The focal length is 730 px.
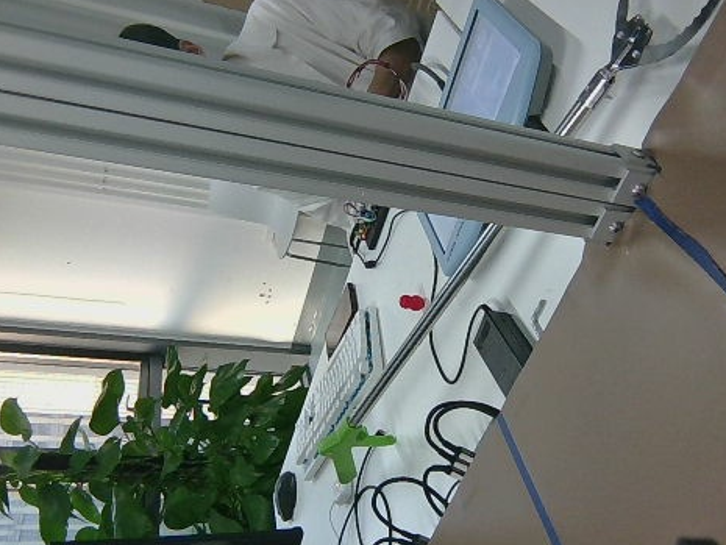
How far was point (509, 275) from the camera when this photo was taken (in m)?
0.802

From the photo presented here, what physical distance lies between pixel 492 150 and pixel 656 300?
0.495 feet

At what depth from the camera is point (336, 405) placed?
123.9cm

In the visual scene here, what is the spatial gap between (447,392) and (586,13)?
468mm

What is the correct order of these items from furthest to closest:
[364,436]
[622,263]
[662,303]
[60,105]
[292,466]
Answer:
1. [292,466]
2. [364,436]
3. [622,263]
4. [662,303]
5. [60,105]

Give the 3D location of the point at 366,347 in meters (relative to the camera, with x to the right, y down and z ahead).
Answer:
(0.005, 0.119, 1.153)

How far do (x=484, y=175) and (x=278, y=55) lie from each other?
108.4cm

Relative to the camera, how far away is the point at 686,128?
0.465 metres

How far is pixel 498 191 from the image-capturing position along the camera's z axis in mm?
468

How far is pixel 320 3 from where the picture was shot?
1.472m

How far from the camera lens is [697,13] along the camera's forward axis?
22.72 inches

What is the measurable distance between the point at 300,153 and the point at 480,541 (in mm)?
413

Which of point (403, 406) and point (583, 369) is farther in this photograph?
point (403, 406)

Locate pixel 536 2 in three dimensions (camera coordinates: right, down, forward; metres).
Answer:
(0.196, -0.305, 0.822)

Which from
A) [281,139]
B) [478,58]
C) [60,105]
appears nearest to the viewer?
[60,105]

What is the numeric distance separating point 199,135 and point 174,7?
294.5 cm

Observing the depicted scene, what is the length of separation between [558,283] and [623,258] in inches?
8.11

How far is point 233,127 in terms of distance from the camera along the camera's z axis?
0.407 meters

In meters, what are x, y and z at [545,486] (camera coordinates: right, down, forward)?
(0.145, 0.170, 0.568)

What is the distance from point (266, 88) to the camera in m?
0.403

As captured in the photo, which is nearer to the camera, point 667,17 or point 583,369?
point 583,369

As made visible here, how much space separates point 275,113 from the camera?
41.3 centimetres

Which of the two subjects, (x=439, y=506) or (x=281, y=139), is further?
(x=439, y=506)
